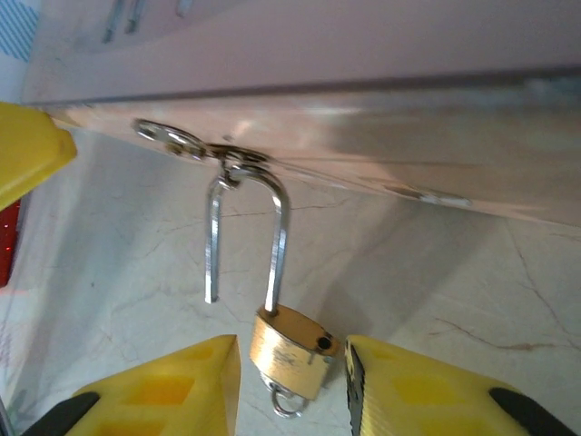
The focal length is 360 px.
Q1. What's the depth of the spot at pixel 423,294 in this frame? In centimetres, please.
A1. 11.4 centimetres

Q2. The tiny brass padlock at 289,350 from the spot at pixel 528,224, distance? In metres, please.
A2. 0.080 metres

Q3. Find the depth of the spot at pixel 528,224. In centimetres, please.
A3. 9.8 centimetres

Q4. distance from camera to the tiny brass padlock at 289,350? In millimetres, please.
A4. 116 millimetres

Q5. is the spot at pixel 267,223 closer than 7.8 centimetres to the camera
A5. no

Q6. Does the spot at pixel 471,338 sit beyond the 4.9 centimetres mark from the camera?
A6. yes

